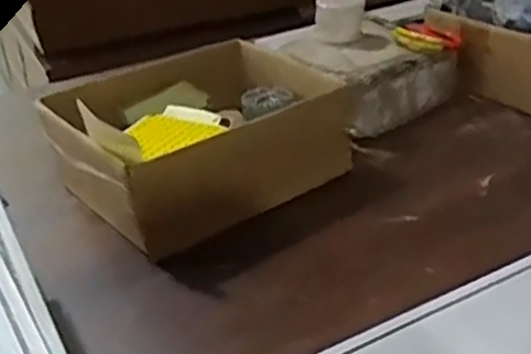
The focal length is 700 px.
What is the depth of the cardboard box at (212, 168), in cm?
94.3
